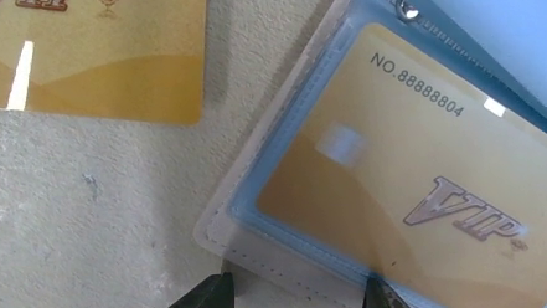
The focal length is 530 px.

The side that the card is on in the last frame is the right.
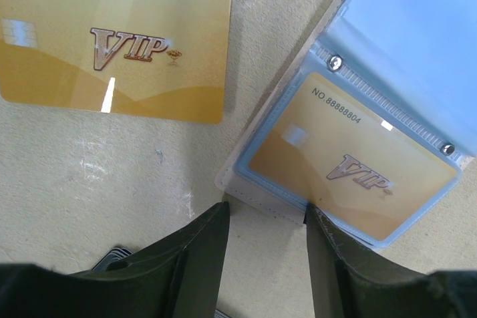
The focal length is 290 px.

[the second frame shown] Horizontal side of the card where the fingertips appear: left
